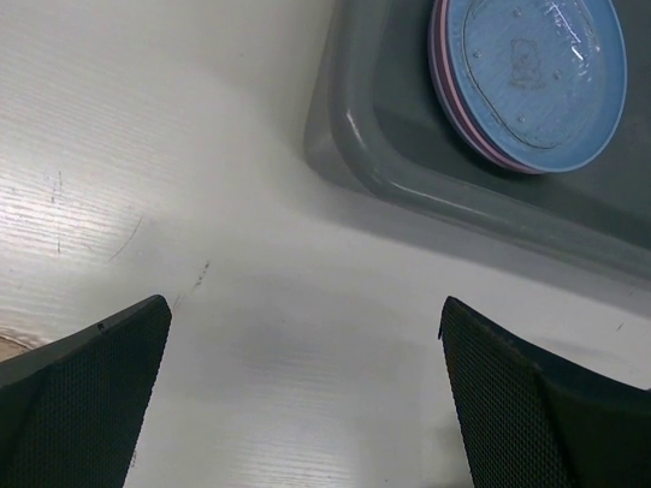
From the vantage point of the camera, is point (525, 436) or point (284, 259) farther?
point (284, 259)

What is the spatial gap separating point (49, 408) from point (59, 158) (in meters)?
0.256

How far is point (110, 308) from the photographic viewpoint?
0.306m

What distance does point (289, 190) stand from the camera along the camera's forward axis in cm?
35.2

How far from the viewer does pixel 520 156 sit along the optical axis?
0.380 meters

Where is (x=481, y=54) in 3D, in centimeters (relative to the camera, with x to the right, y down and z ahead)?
(12.7, -15.4, 38.6)

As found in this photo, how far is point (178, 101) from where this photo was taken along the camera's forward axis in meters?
0.322

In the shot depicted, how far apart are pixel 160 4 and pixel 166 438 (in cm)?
29.5

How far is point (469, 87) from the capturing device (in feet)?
1.188

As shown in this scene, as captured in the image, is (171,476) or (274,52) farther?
(274,52)

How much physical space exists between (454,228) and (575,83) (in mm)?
174

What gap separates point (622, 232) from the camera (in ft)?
1.580

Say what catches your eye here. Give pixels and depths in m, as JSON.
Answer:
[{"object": "blue plate", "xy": [532, 60], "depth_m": 0.409}]

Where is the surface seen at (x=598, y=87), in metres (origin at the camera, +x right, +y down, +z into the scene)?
(0.245, -0.141, 0.424)

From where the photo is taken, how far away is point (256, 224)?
342mm

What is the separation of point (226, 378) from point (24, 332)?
0.431ft

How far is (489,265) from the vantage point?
1.384ft

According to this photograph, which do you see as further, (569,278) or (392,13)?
(569,278)
